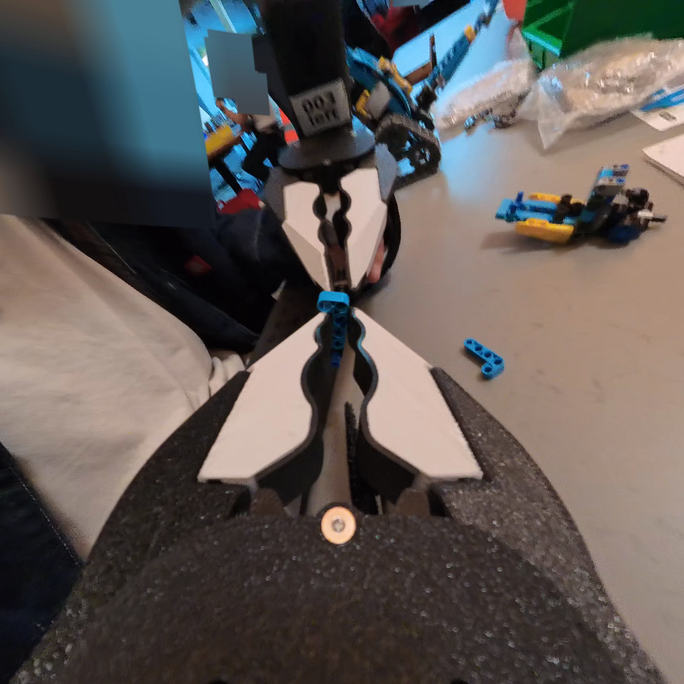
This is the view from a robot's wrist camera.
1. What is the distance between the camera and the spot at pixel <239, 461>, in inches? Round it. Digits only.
3
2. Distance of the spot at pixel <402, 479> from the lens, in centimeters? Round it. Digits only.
7
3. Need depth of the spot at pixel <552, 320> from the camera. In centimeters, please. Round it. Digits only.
19
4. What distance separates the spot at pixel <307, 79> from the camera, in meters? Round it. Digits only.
0.19
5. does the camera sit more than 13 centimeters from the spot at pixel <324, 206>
yep
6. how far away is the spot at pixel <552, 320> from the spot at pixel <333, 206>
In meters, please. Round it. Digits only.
0.28
